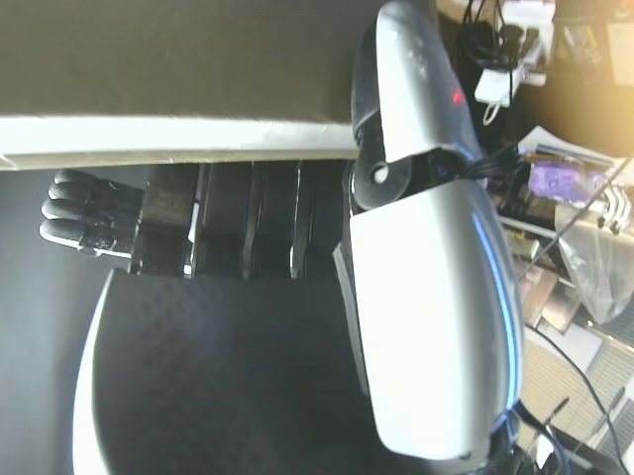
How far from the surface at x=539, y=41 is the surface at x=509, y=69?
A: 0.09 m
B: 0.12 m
A
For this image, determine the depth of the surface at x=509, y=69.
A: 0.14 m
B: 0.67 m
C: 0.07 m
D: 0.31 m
B
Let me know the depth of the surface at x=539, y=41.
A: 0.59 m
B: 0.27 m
A
